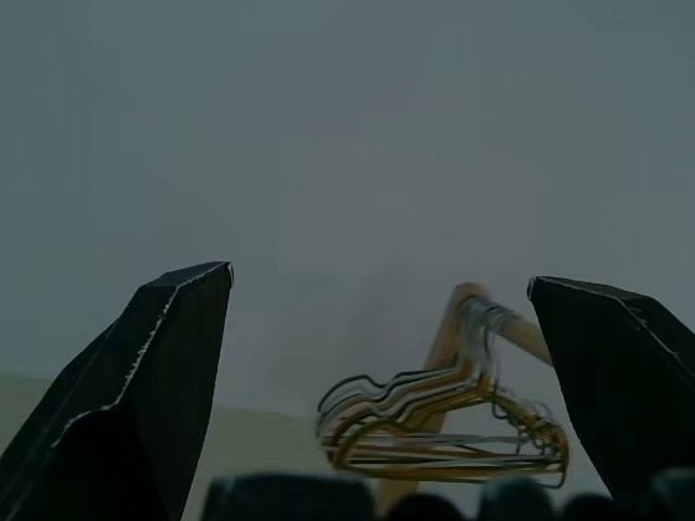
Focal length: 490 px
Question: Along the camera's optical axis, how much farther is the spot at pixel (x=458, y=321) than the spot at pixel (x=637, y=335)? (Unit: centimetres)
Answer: 52.8

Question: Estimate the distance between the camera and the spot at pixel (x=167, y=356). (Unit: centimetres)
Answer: 6.9

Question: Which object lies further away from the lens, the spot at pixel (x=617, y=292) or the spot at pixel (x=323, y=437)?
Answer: spot at pixel (x=323, y=437)

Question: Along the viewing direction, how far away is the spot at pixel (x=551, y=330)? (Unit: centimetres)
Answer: 9.9

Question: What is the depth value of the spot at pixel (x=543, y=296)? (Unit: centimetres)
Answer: 10.3

